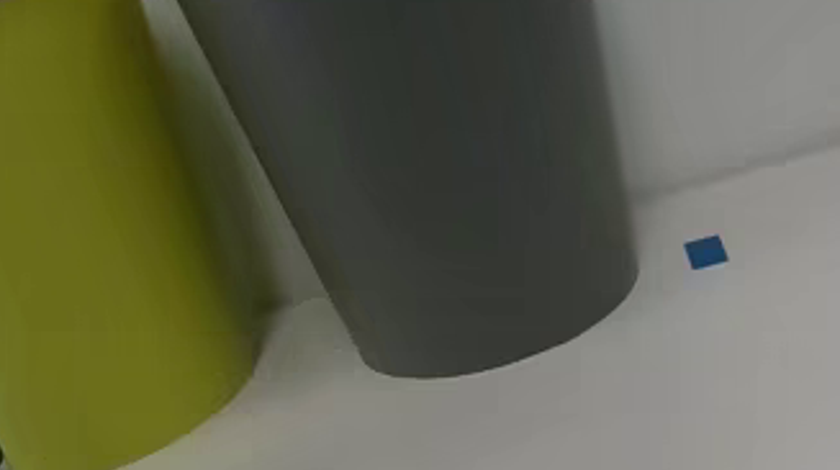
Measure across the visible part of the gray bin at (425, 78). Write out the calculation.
Physical size ≈ 16.2 cm
Edge pixels: (266, 165), (600, 54)
Size in the image = sqrt((600 - 266)^2 + (165 - 54)^2) = 352 px
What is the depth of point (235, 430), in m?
0.51
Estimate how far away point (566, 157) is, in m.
0.45
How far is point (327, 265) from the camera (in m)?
0.49
